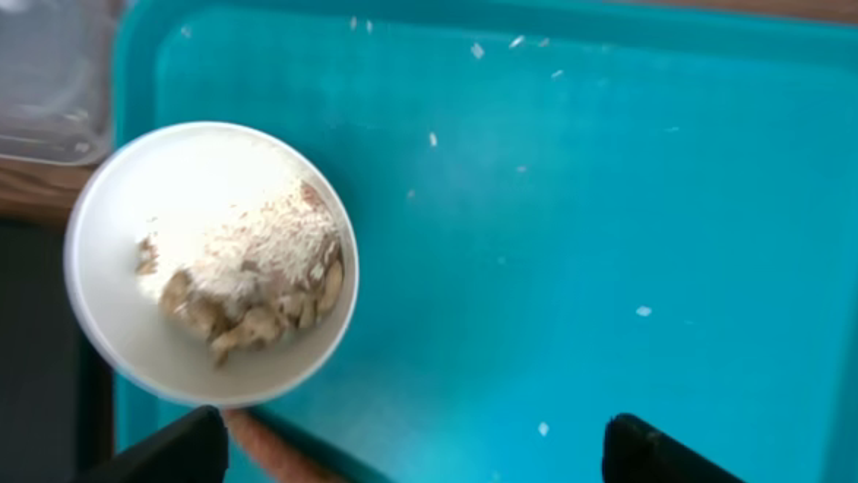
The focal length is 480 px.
[INFO] tool tip to the teal tray at pixel [651, 180]: 21 cm.
[INFO] claw tip to the bowl at pixel [138, 185] distance: 18 cm.
